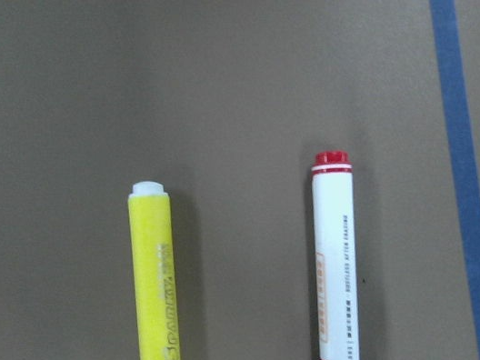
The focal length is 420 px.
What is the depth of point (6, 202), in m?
0.176
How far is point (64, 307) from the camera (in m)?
0.176
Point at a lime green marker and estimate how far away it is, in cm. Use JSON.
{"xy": [150, 223], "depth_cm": 16.0}
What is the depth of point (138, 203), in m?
0.159
